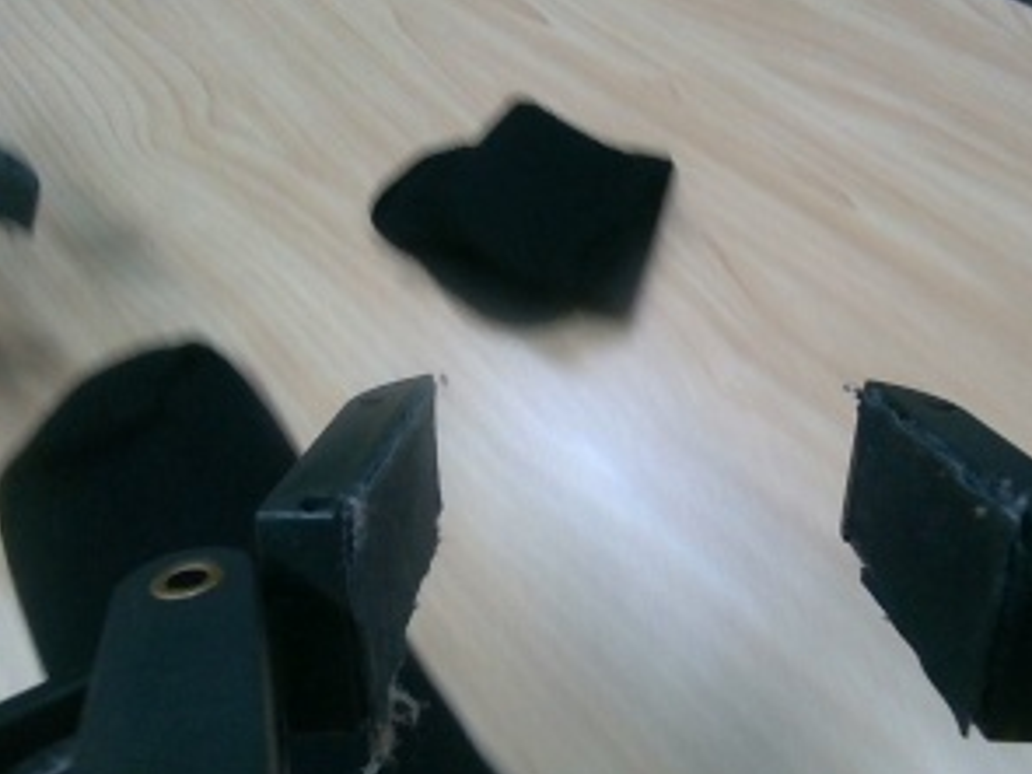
Mirror the photo across its vertical centre line. From the flat sock @ column 145, row 492, which way is the folded sock @ column 529, row 208 now, left or right?
=> Left.
Suppose the image is cut in two down the middle and only the right piece is saved. Is the flat sock @ column 145, row 492 in the saved piece?
=> No.
If pixels are streamed from the bottom row upward, does the flat sock @ column 145, row 492 arrive before the folded sock @ column 529, row 208?
=> Yes.
